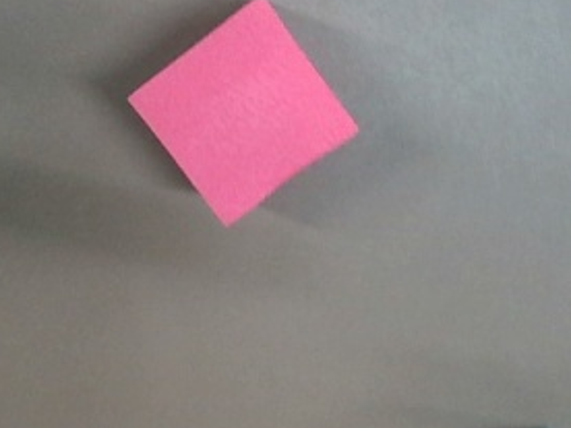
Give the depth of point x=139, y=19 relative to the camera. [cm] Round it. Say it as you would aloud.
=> Thirty-three centimetres
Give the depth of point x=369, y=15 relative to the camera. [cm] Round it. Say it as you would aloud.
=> Thirty-four centimetres
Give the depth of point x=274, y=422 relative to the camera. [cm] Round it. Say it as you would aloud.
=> Thirty-eight centimetres
